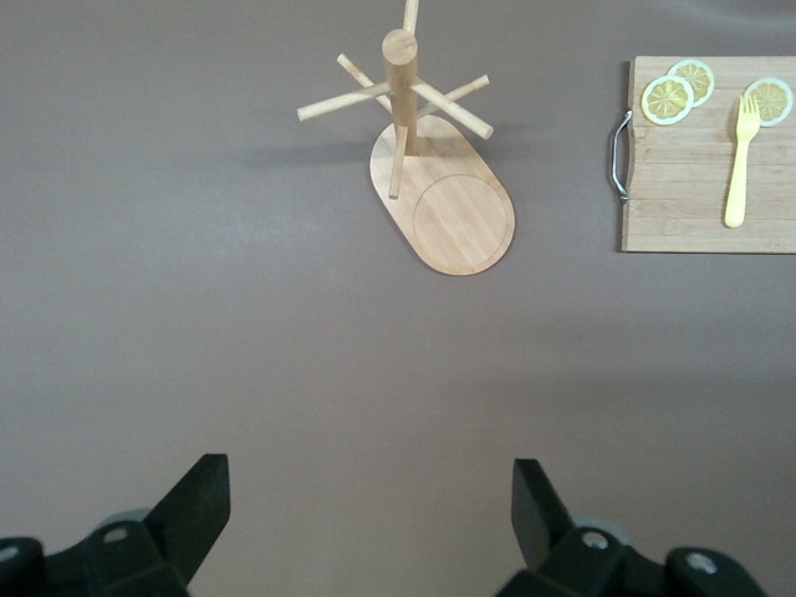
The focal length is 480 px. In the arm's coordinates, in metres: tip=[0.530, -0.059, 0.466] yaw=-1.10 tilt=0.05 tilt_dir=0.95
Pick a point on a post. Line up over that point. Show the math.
Post: at (399, 49)
Going straight down, the gripper lands at: (402, 334)
Offset right in the picture ≈ 0.008 m
Offset up in the picture ≈ 0.229 m
Picture right, in the arm's axes = (cos(yaw), sin(yaw)) = (cos(-1.10), sin(-1.10)) = (0.454, -0.891)
Picture up, in the arm's axes = (-sin(yaw), cos(yaw)) = (0.891, 0.454)
Move = offset right * picture right + offset up * picture up = 0.008 * (0.454, -0.891) + 0.229 * (0.891, 0.454) = (0.208, 0.097) m
Target = tip + move = (0.530, -0.059) + (0.208, 0.097) = (0.738, 0.038) m
Length of the move = sqrt(0.208^2 + 0.097^2) = 0.230 m
Already lined up (within 0.02 m)? 0.230 >= 0.02, so no
